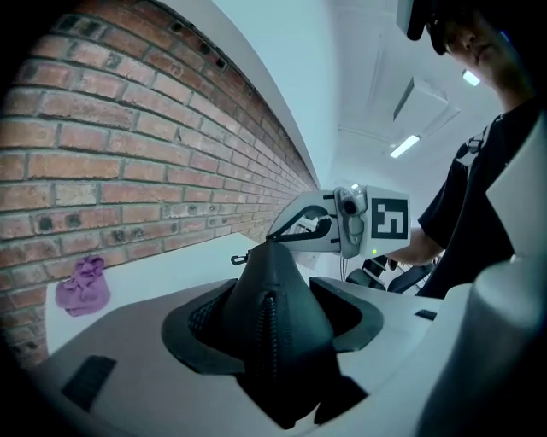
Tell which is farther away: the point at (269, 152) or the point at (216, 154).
point at (269, 152)

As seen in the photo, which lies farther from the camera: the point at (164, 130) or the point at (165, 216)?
point at (165, 216)

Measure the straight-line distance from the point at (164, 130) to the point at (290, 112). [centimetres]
51.2

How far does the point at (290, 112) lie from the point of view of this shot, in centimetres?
49.6

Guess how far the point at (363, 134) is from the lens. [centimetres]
226.5

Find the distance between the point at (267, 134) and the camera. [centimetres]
65.2

